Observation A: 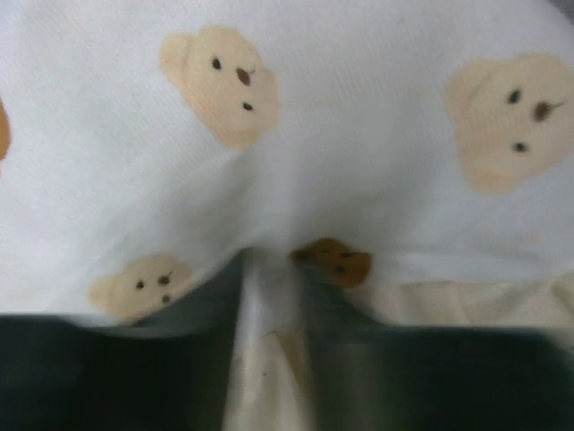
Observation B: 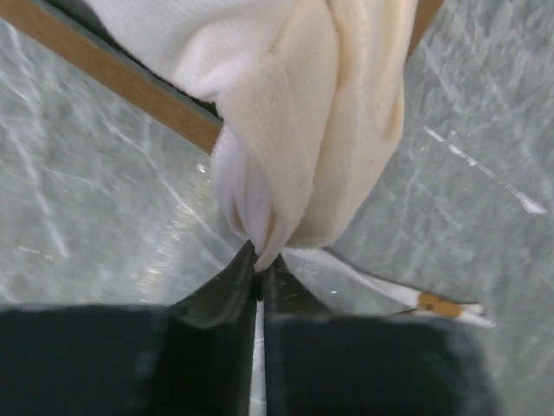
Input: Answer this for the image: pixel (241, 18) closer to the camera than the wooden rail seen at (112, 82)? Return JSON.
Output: {"answer": true}
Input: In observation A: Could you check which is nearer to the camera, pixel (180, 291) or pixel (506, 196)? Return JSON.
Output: {"answer": "pixel (506, 196)"}
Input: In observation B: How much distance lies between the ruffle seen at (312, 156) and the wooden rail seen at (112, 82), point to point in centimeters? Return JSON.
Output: {"answer_cm": 6.4}
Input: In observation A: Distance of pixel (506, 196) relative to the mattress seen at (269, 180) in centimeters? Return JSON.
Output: {"answer_cm": 7.1}
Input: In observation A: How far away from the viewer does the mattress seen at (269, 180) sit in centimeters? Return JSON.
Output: {"answer_cm": 10.8}
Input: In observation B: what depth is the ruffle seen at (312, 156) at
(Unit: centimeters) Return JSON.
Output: {"answer_cm": 9.7}
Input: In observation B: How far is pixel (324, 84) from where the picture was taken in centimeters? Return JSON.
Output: {"answer_cm": 9.2}
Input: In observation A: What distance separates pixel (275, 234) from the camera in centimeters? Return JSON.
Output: {"answer_cm": 11.9}
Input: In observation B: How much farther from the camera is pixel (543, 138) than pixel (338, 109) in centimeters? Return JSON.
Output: {"answer_cm": 13.1}
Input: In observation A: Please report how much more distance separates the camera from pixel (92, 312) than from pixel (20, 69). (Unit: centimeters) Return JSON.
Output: {"answer_cm": 3.1}
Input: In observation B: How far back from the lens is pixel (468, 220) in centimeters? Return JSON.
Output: {"answer_cm": 23.2}
